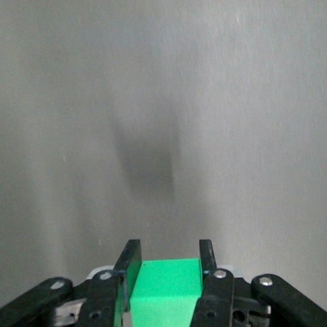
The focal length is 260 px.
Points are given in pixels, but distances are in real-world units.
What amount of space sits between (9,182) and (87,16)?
15.2 centimetres

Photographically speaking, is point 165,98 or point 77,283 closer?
point 165,98

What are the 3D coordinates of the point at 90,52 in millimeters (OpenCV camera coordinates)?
(-57, -88, 213)

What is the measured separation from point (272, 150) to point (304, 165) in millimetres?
31

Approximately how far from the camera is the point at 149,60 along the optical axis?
0.689 feet

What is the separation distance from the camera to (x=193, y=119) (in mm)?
214

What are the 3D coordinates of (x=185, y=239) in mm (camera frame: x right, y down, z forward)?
(20, 67, 233)

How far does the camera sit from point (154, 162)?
0.733 feet

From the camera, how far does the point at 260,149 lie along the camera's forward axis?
0.213m

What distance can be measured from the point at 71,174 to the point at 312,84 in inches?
8.35

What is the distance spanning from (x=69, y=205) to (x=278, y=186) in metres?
0.181

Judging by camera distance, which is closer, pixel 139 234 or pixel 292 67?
pixel 292 67

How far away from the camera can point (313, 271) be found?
8.93 inches

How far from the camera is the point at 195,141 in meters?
0.217

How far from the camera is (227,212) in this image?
0.225 meters

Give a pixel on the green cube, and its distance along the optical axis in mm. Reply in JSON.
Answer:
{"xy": [163, 289], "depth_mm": 127}

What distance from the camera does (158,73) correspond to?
0.211 m

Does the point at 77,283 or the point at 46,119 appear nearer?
the point at 46,119
